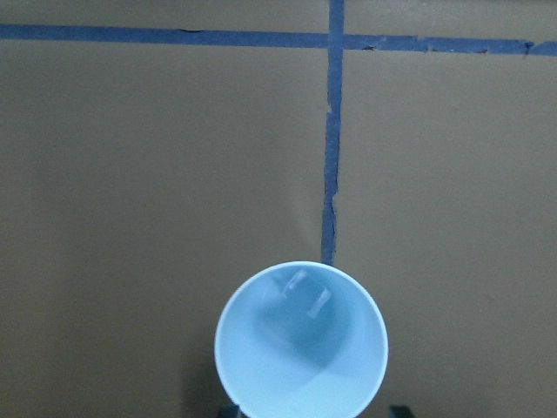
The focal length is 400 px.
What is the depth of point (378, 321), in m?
0.186
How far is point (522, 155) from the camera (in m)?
0.261
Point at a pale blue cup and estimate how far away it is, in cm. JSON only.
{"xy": [302, 347], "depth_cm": 25.3}
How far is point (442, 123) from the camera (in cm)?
26.1
